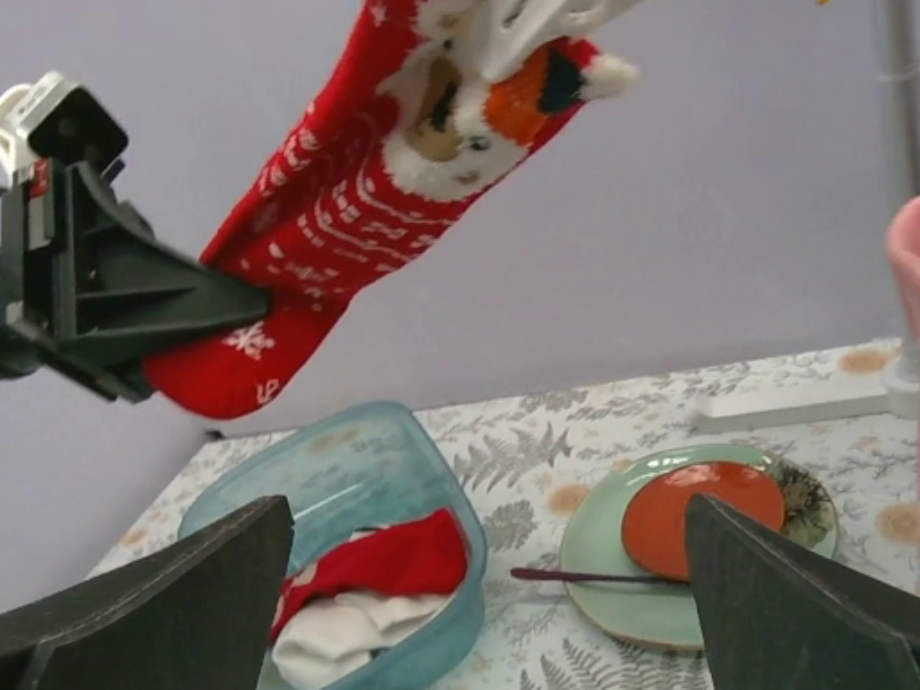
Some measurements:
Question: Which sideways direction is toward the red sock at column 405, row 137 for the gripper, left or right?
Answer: Left.

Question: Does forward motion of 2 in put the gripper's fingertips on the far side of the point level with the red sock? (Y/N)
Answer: N.

